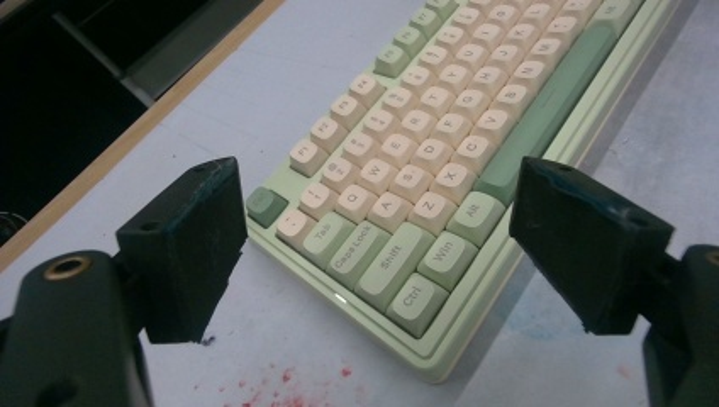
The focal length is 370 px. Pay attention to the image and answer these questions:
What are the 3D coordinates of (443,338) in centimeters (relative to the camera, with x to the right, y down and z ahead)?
(3.3, 5.3, 14.6)

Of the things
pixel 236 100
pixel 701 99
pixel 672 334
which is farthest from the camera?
pixel 236 100

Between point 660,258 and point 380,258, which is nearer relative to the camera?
point 660,258

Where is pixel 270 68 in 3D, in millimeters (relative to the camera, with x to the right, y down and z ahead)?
(-88, -134, 363)

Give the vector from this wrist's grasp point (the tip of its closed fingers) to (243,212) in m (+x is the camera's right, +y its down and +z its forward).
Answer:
(-0.037, 0.007, -0.006)

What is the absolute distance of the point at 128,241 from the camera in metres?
0.069

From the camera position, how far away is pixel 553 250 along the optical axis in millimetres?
88

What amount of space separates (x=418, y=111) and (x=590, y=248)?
143mm

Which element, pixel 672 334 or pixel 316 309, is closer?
pixel 672 334

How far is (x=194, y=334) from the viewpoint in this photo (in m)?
0.076

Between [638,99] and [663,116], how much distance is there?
0.054 feet

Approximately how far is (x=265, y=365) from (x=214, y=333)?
1.71 inches

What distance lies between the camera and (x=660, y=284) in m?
0.068

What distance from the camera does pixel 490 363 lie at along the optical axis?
15.3cm

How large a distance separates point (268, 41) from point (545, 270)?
1.276ft

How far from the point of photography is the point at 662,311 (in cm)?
6.7

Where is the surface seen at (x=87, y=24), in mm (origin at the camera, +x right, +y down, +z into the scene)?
(-954, -629, 1277)

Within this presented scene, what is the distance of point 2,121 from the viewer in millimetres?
1270

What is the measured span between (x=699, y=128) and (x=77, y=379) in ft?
0.794

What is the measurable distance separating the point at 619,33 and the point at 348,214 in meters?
0.174

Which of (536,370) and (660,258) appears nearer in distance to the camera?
(660,258)

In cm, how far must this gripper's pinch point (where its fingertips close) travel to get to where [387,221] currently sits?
6.9

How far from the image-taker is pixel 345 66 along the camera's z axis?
0.315 metres

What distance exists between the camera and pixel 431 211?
6.62 inches

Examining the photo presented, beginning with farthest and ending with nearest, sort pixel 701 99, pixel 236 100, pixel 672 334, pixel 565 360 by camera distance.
pixel 236 100 > pixel 701 99 > pixel 565 360 > pixel 672 334

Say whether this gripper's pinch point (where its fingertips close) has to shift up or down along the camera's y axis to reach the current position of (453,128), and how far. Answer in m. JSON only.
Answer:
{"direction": "up", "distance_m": 0.035}

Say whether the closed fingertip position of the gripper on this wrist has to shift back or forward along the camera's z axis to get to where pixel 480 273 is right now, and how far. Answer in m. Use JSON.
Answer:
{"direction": "forward", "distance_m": 0.045}
